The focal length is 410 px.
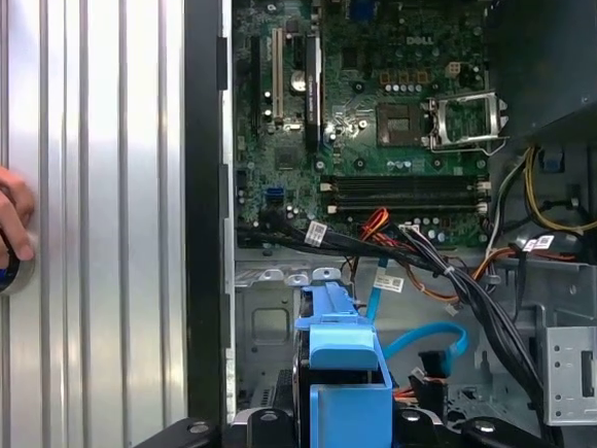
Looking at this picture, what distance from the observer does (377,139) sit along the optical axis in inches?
15.49

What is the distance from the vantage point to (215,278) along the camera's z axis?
234 millimetres

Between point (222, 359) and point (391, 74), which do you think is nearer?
point (222, 359)

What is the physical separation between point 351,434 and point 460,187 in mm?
326

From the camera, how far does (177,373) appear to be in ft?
1.33

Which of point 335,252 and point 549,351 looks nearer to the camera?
point 549,351

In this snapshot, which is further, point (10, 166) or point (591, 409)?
point (10, 166)

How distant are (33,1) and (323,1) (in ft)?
0.96

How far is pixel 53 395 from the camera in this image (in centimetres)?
40.4

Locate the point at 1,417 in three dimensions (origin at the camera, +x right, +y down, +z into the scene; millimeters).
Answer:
(-295, 192, 403)

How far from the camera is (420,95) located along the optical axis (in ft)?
1.30

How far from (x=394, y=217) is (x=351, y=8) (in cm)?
20.5

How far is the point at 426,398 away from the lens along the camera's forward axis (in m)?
0.23

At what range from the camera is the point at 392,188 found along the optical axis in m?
0.39

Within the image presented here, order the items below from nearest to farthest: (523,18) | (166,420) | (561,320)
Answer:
(561,320)
(523,18)
(166,420)

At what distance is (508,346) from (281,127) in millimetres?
268

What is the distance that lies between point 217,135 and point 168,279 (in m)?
0.22

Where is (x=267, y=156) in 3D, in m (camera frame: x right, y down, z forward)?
(-0.030, -0.065, 0.394)

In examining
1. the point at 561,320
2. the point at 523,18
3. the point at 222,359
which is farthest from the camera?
the point at 523,18

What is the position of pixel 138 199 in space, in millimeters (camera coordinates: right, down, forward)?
(-160, -25, 411)

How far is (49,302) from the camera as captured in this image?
40.8 cm

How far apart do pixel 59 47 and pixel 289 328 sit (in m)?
0.36

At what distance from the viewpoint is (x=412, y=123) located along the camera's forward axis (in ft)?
1.29
